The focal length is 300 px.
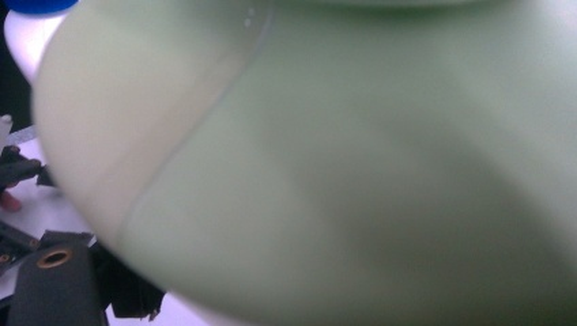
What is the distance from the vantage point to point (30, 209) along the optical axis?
11.75 inches

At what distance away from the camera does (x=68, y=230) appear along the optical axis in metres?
0.29
